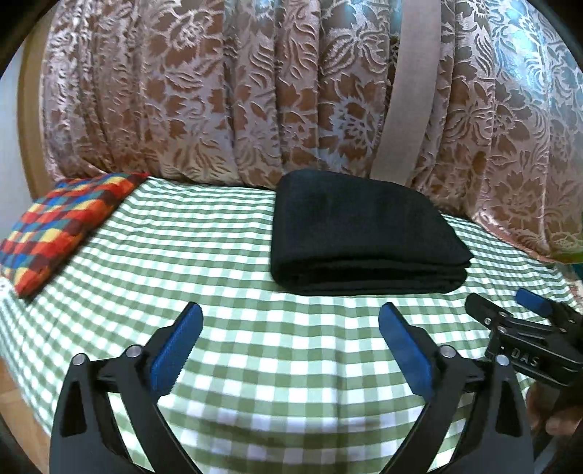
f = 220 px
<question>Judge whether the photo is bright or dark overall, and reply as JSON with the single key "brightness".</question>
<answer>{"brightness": "bright"}</answer>
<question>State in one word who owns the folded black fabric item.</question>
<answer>Unknown</answer>
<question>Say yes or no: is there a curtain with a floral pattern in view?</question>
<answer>Yes, there is.</answer>
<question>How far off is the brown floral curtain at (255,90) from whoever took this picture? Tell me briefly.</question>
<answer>About 346 mm.</answer>
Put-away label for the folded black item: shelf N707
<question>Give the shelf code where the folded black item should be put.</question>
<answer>Shelf N707</answer>
